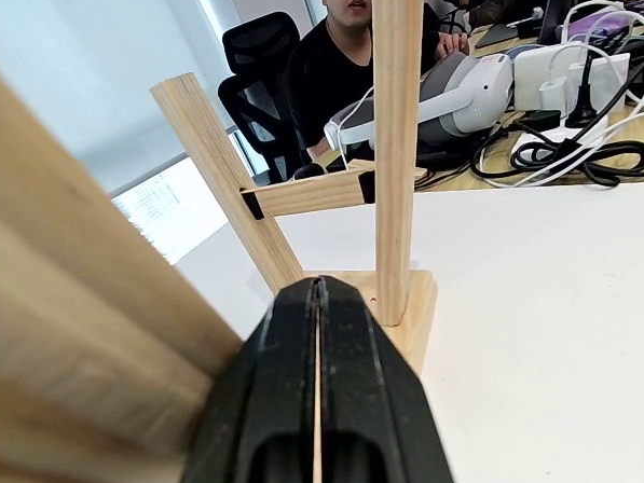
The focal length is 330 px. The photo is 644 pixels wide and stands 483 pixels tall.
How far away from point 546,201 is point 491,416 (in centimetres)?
25.5

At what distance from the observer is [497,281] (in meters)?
0.28

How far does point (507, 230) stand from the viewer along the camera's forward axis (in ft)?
1.10

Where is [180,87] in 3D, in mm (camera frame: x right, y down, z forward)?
(-89, -96, 214)

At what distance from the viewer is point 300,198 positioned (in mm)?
243

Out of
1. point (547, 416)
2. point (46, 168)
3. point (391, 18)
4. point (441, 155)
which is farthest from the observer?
point (441, 155)

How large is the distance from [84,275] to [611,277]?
0.32m

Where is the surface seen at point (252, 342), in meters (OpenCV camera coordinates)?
(-0.015, 0.023, 0.071)

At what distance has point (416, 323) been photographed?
243mm

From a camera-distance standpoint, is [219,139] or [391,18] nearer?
[391,18]

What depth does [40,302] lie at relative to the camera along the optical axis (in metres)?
0.06

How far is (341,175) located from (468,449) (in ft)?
0.61

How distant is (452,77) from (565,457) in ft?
1.54

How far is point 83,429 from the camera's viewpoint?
0.06 m

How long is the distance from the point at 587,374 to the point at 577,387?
0.01 m

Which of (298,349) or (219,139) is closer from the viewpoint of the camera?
(298,349)

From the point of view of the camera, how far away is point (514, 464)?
170mm

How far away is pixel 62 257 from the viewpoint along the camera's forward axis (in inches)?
2.36

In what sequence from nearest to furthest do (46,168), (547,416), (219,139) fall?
1. (46,168)
2. (547,416)
3. (219,139)

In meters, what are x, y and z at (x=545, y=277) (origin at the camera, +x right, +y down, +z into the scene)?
(0.182, 0.030, 0.268)

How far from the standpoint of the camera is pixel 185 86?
0.22 metres

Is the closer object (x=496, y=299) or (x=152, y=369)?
(x=152, y=369)

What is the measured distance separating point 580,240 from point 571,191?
0.09m
